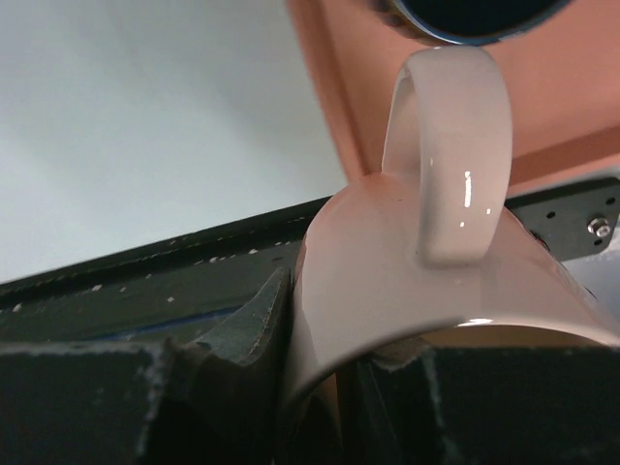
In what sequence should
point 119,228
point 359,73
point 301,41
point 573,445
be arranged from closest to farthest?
point 573,445 → point 301,41 → point 359,73 → point 119,228

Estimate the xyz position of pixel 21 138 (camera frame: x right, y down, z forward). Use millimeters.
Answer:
(-174, -58, 222)

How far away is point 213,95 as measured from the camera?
0.21 metres

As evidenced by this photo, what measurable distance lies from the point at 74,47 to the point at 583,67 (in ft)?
0.88

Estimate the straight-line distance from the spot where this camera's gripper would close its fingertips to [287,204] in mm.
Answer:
123

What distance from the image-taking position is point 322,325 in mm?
80

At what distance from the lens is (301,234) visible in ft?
0.92

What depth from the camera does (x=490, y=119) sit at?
0.07 m

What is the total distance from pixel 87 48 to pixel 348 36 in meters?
0.13

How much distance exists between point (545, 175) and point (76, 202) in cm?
29.9

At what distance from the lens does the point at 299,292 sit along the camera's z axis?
9.6cm

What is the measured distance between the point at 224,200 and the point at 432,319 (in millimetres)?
212

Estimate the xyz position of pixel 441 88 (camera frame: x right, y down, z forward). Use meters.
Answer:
(0.023, -0.026, 0.068)

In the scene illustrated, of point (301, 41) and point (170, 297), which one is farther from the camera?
point (170, 297)

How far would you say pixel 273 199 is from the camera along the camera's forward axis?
261 millimetres

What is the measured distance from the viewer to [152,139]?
0.748 feet

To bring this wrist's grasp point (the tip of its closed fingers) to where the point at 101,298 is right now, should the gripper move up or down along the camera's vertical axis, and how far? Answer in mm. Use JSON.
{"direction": "down", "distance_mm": 36}

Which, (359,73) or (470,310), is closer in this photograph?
(470,310)

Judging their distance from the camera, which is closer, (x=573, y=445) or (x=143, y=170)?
(x=573, y=445)

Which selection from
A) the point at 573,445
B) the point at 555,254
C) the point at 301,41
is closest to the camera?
the point at 573,445

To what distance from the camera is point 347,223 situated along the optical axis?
0.10 m

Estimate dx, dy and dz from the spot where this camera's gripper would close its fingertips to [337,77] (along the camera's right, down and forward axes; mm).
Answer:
(13, -94, 36)

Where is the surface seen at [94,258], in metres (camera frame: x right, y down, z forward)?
(-0.168, 0.018, 0.287)

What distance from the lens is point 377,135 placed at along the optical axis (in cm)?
21.8

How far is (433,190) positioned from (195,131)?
0.19 meters

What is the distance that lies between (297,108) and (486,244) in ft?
0.56

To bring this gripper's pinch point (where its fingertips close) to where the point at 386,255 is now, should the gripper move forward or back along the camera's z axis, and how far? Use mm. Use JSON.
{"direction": "back", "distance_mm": 64}
